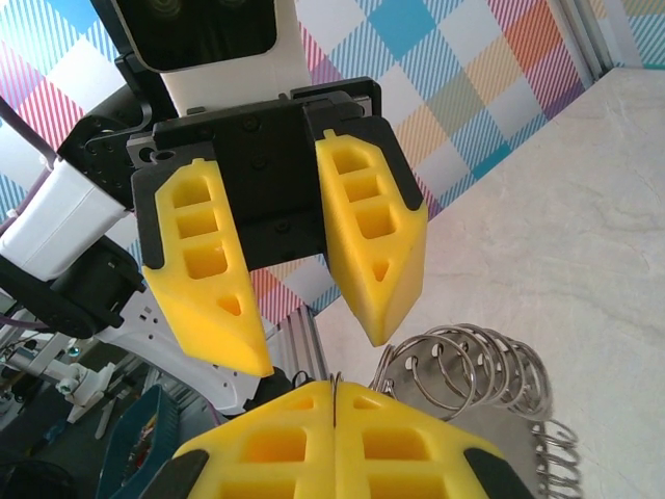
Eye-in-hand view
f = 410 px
Estimate depth: the surface at (644, 243). I need it in inches.
18.2
Depth to the surface at (173, 349), please. I need it in inches.
18.6
In the actual world, the surface at (644, 243) is how far from the surface at (261, 137) (inches)?
19.7
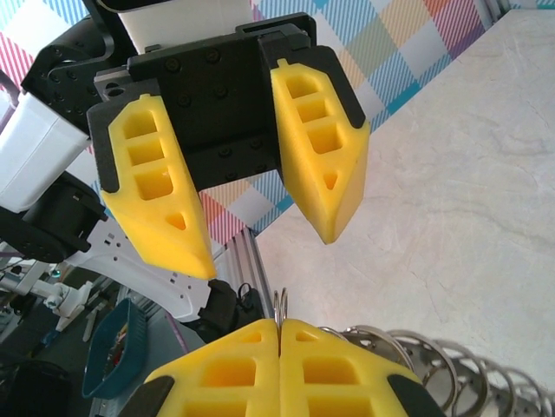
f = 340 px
Estimate depth: the surface at (267, 388). I need it in inches.
2.4
Depth to the surface at (349, 370), please. I need it in inches.
2.8
In the actual world, the surface at (300, 239) is how far from the surface at (267, 388) (inches)?
24.9
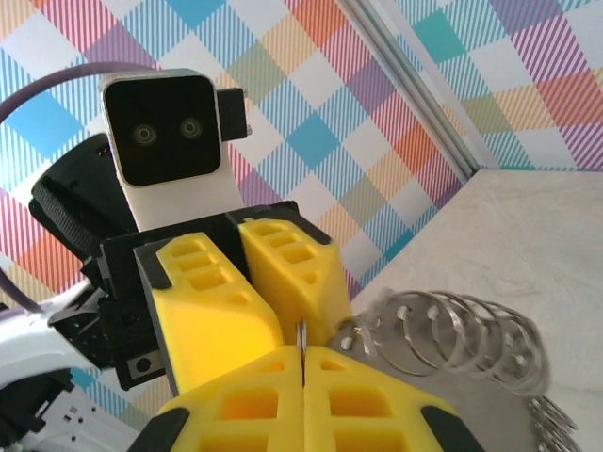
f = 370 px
Estimate depth: the surface at (566, 81). I need it in inches.
21.2
Depth to the surface at (435, 255), please. I need it in inches.
27.9
In the actual world, the surface at (584, 151) is how far from the surface at (23, 206) (inches)?
38.0
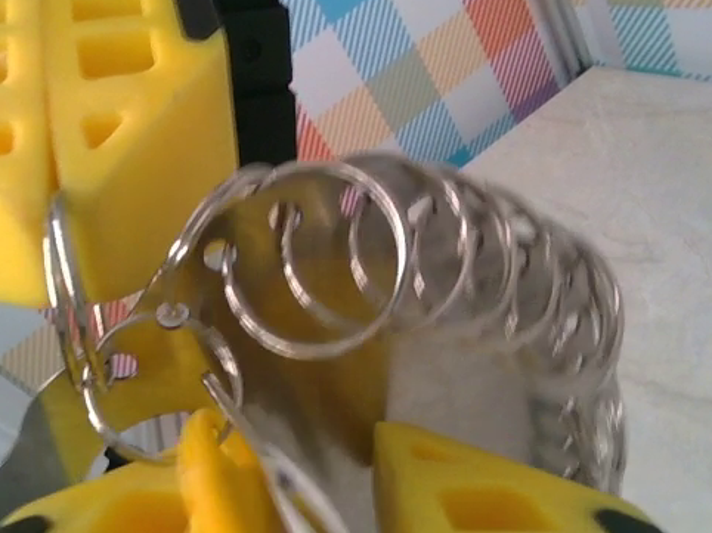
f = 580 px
Estimate depth: the surface at (661, 337). I need it in inches.
19.2
Depth to the surface at (658, 315), please. I need it in inches.
19.8
In the actual world, the surface at (652, 34) is how far from the surface at (697, 405) (inches)?
19.7
